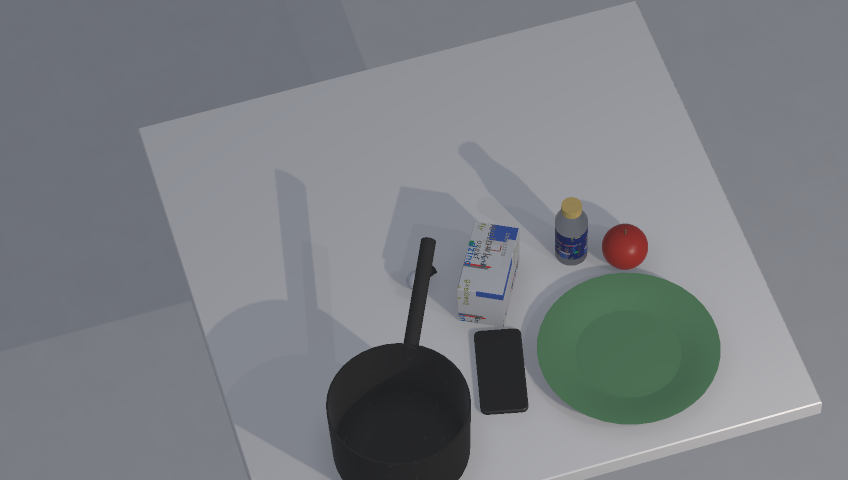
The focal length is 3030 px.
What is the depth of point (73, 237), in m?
5.53
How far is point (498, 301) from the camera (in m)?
4.32
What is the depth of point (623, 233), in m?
4.39
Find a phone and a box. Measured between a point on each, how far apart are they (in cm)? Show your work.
Phone: pixel (501, 371), depth ≈ 431.8 cm
Box: pixel (488, 274), depth ≈ 433.1 cm
Offset in the image plane ≈ 14.0 cm
Depth offset = 433.1 − 431.8 = 1.3 cm
Straight-line distance = √(offset in the image plane² + depth offset²) = √(14.0² + 1.3²) = 14.1 cm
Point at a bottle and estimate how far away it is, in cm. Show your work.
Position in the image: (571, 232)
Edges: (555, 231), (587, 231)
Span in pixels = 587 − 555 = 32 px
True span ≈ 4.6 cm
Depth = focal length × true span ÷ span in pixels = 3030 × 4.6 ÷ 32 = 435.6 cm
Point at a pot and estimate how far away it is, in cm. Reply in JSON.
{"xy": [401, 404], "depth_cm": 429.5}
